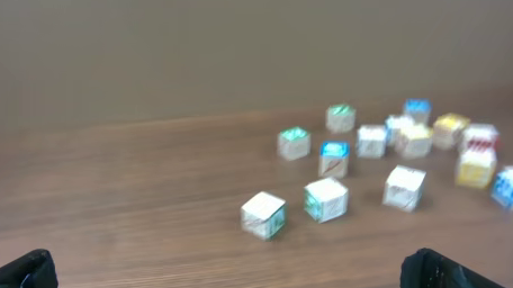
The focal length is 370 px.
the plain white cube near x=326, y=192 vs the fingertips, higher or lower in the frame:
Higher
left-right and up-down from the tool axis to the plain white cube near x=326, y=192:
Right: 9.2 cm, down: 14.0 cm
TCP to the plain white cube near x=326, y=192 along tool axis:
23.9 cm
